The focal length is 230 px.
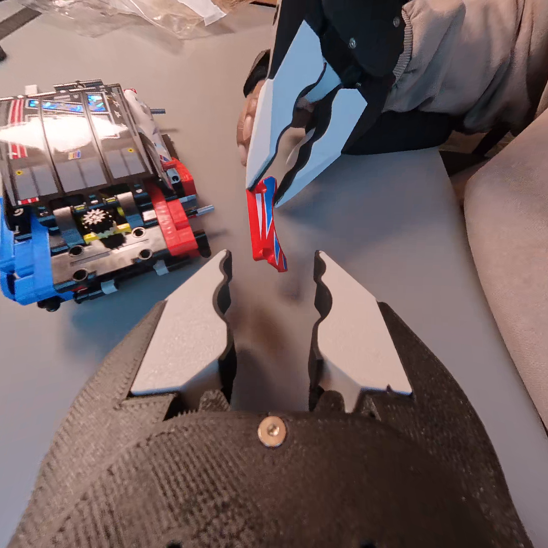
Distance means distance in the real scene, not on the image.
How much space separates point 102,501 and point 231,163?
253 mm

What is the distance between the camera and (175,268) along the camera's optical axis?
0.160m

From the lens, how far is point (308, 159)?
0.530ft

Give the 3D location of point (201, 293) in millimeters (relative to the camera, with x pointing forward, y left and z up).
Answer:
(97, 31, -8)

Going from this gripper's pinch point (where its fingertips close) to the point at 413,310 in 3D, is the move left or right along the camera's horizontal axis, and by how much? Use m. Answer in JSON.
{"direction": "right", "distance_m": 0.110}

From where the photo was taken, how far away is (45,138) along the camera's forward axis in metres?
0.133

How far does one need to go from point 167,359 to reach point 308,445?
1.81 inches

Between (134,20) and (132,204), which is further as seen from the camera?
(134,20)

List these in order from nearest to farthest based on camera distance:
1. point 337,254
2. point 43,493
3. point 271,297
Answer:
1. point 43,493
2. point 271,297
3. point 337,254

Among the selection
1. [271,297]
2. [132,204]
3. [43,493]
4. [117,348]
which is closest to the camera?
[43,493]

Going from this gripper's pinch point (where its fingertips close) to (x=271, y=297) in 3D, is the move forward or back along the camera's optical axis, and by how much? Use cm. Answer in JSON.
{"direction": "forward", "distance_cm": 2.2}

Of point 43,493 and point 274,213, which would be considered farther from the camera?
point 274,213

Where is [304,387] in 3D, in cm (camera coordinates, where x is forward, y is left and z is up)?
(14.8, -2.0, -7.3)

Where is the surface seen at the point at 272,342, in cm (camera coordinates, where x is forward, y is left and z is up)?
(16.0, 0.1, -4.7)

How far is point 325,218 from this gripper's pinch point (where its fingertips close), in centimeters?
8.9

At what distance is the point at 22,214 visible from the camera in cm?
12.6

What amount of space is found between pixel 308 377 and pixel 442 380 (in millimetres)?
98

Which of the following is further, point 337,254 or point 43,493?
point 337,254

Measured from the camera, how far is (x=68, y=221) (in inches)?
4.97

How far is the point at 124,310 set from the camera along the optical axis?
0.160 metres

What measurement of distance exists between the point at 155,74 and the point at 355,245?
34.4 centimetres

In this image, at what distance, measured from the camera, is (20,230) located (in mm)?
129

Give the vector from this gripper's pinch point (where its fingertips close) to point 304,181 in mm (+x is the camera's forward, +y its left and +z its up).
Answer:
(16, -22, 54)

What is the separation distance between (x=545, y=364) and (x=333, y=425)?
0.192m

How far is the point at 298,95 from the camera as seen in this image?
150mm

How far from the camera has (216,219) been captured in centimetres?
20.5

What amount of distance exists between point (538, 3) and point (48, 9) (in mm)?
588
